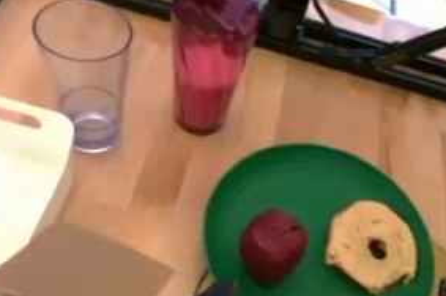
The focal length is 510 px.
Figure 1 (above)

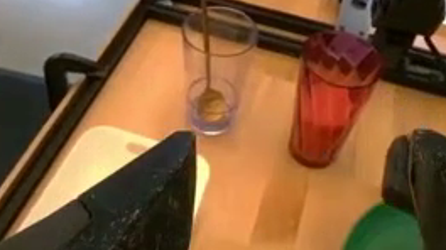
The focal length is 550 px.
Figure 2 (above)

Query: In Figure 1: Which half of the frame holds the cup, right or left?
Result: left
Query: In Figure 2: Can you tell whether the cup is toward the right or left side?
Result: right
